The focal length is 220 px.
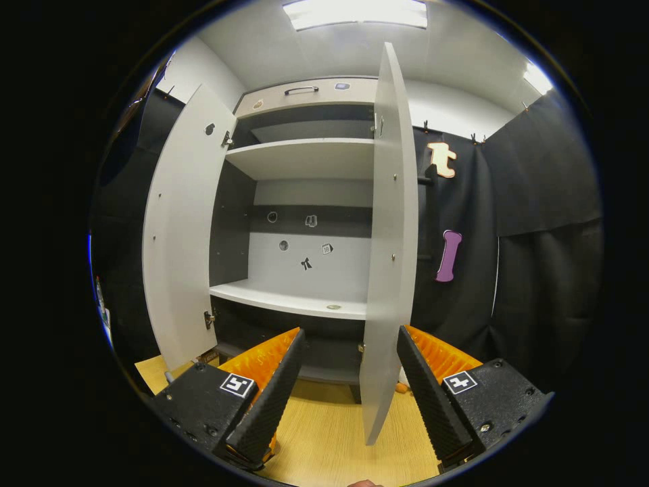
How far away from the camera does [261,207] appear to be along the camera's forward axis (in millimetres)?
924

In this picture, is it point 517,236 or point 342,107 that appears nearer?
point 342,107

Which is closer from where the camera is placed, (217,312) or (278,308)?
(278,308)

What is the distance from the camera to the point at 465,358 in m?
0.081

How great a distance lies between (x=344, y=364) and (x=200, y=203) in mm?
720

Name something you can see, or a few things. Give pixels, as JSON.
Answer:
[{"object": "ceiling light", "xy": [355, 14]}]

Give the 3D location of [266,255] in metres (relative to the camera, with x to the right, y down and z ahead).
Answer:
(-0.254, 0.057, 0.905)

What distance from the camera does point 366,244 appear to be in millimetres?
795

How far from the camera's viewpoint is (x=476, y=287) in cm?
101.3

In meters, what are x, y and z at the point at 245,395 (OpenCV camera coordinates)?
(-0.035, 0.070, 0.063)

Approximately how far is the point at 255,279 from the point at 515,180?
5.002 feet

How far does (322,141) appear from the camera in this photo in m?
0.523

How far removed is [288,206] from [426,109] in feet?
4.521

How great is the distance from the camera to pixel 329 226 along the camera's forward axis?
2.743 ft

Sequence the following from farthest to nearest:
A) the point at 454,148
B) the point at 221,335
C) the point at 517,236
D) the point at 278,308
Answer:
the point at 454,148 > the point at 517,236 > the point at 221,335 > the point at 278,308

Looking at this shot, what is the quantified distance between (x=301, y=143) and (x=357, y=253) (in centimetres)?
48.3

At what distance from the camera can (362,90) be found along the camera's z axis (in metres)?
0.493

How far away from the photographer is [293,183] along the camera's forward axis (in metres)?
0.884
